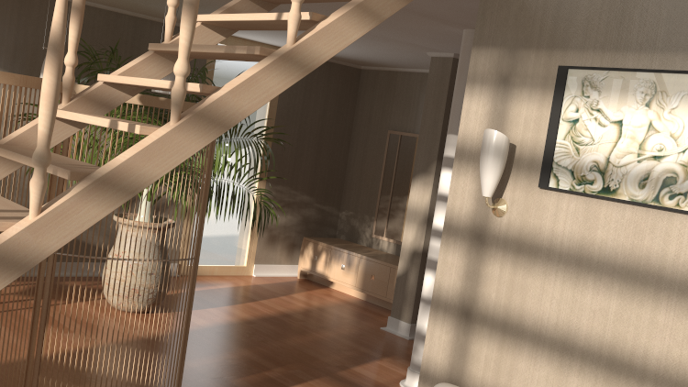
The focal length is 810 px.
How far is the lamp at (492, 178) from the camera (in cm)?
333.3
